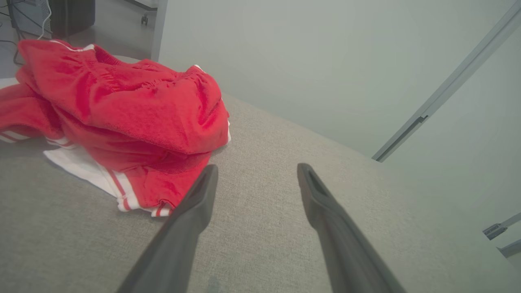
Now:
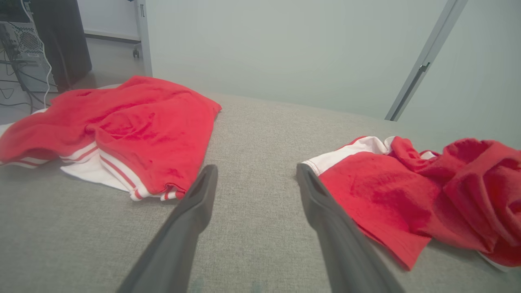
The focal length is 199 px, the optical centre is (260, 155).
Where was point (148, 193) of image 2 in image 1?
[138, 206]
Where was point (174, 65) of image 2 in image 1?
[185, 50]
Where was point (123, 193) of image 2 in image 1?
[110, 198]
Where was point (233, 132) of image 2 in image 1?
[237, 147]
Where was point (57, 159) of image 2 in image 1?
[41, 139]
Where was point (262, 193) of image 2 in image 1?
[257, 225]
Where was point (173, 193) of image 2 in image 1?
[166, 211]
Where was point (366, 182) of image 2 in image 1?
hidden
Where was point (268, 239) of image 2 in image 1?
[255, 280]
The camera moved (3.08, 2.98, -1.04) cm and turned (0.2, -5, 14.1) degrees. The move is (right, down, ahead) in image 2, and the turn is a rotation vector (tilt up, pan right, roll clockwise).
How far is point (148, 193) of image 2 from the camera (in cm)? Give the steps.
Match in image 1: (138, 206)
Lens distortion: small
Corrected for the turn = (138, 206) rotated by (-0.2, 5, -14.1) degrees = (176, 229)
Shift in y = 229 − 193 = 36 px
Pixels from centre = 229 − 155 = 74 px
Depth = (focal length × move down − pixels from centre × move ahead) / shift = (199 × 2.98 − 74 × (-1.04)) / 36 = (593.02 − (-76.96)) / 36 = 669.98 / 36 = 18.6 cm
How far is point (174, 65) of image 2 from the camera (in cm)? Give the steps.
Match in image 1: (185, 50)
Lens distortion: small
Corrected for the turn = (185, 50) rotated by (-0.2, 5, -14.1) degrees = (182, 73)
Shift in x = 182 − 174 = 8 px, too small to triangulate
Depth by eye ≈ 69.6 cm
